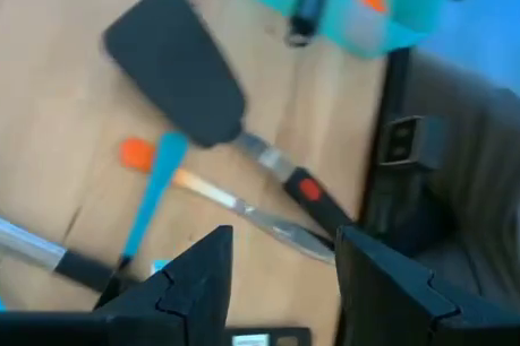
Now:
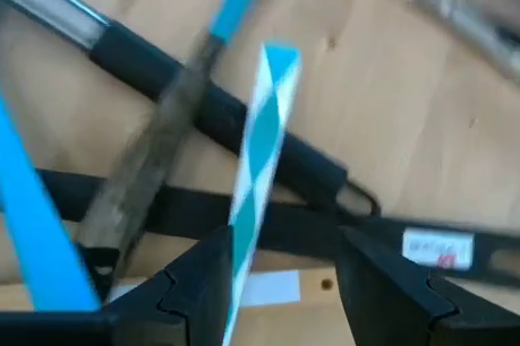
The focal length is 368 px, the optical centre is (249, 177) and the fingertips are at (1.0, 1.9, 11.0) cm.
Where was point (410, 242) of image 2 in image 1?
[237, 341]
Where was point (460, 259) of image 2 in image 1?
out of view
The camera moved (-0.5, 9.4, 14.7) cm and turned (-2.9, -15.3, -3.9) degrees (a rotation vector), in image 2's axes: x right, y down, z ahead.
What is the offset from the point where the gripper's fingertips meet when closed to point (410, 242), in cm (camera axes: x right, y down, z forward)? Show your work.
Match in image 1: (237, 341)
Lens distortion: small
Without the rotation = (237, 341) rotated by (2.9, 15.3, 3.9) degrees = (325, 325)
Disparity in x = 325 - 410 = -85 px
Pixels from centre = 325 - 249 = 76 px
Depth = (focal length * move right - pixels from centre * move ahead) / disparity = (368 * (-0.5) - 76 * 14.7) / (-85) = (-184 - 1117.2) / (-85) = -1301.2 / (-85) = 15.3 cm
Right of the camera = (x - centre x) * depth / focal length = (410 - 249) * 15.3 / 368 = 6.7 cm
Down from the camera = (y - centre y) * depth / focal length = (242 - 177) * 15.3 / 368 = 2.7 cm
Offset = (right, down, depth) - fingertips = (6.7, 2.7, 15.3) - (1.0, 1.9, 11.0) = (5.7, 0.8, 4.3) cm
Between the fingers? no
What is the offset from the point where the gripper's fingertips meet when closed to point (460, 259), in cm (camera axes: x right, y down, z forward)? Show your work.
Match in image 1: out of view, so can't triangulate
Estimated depth ~ 15.3 cm
Right of the camera = (x - centre x) * depth / focal length = (460 - 249) * 15.3 / 368 = 8.8 cm
Down from the camera = (y - centre y) * depth / focal length = (259 - 177) * 15.3 / 368 = 3.4 cm
Offset = (right, down, depth) - fingertips = (8.8, 3.4, 15.3) - (1.0, 1.9, 11.0) = (7.8, 1.5, 4.3) cm
Between the fingers? no
